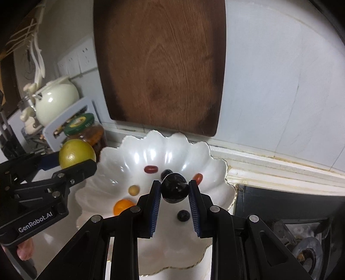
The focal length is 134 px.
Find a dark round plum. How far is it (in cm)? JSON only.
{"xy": [174, 187], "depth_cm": 11.1}
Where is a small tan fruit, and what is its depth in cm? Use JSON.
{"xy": [133, 190], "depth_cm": 24.6}
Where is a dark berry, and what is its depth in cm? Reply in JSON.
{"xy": [183, 215], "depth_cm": 20.7}
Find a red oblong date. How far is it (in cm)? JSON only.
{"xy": [151, 169], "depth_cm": 29.1}
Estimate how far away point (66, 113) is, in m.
0.245
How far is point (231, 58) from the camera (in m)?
0.168
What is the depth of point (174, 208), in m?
0.234
